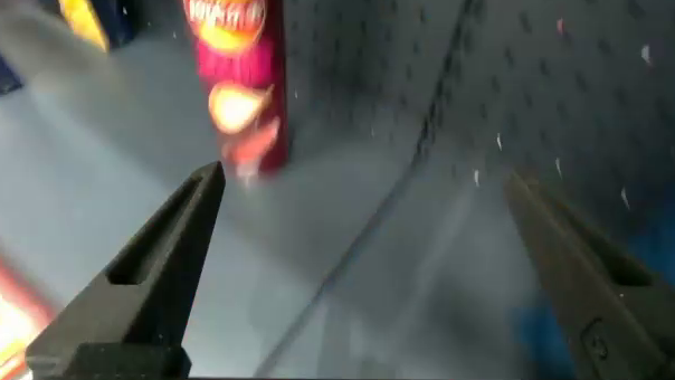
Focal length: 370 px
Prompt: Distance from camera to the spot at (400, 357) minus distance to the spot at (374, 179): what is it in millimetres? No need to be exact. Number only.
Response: -99

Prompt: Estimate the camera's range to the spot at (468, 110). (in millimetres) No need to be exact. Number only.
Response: 285

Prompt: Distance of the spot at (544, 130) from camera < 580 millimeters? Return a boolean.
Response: True

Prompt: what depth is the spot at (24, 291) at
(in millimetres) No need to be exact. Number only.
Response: 274

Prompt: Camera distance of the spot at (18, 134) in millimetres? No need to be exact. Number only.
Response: 368

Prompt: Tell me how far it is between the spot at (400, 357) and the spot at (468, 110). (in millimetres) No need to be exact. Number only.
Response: 195

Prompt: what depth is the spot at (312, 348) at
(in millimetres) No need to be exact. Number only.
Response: 268

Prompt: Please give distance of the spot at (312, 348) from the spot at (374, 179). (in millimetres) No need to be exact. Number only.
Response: 170

